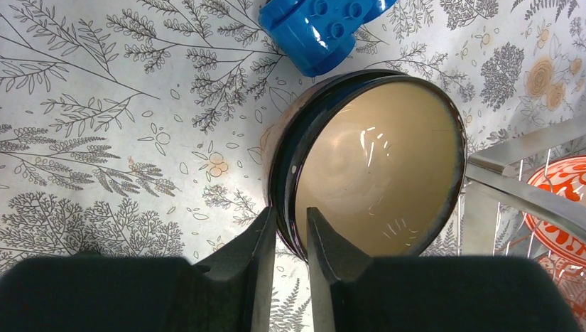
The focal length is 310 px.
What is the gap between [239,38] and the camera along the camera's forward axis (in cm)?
19.7

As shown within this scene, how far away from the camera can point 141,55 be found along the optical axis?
18.0 centimetres

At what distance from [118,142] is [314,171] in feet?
0.417

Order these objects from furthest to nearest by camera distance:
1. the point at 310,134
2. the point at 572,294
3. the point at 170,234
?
the point at 572,294 → the point at 170,234 → the point at 310,134

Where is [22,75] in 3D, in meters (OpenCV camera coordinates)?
(-0.144, -0.048, 0.163)

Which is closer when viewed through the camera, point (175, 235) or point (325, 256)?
point (325, 256)

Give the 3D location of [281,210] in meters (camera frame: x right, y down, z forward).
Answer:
(-0.006, 0.023, 0.157)

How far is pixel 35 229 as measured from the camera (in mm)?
187

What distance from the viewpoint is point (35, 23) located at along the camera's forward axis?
0.522 feet

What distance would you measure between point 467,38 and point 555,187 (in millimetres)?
183

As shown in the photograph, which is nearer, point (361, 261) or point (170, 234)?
point (361, 261)

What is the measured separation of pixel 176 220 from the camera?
218mm

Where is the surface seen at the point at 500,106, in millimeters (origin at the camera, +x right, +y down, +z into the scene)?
(211, -61, 307)

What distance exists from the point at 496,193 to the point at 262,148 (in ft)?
0.553

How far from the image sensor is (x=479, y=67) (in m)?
0.281

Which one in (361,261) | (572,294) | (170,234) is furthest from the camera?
(572,294)

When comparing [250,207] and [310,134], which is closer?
[310,134]

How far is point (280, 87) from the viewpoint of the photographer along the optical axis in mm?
217

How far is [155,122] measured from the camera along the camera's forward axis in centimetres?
19.4

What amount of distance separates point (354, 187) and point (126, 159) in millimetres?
155

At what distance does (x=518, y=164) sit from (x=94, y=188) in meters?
0.294

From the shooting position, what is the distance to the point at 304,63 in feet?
0.635

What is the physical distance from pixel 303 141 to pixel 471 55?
220 mm
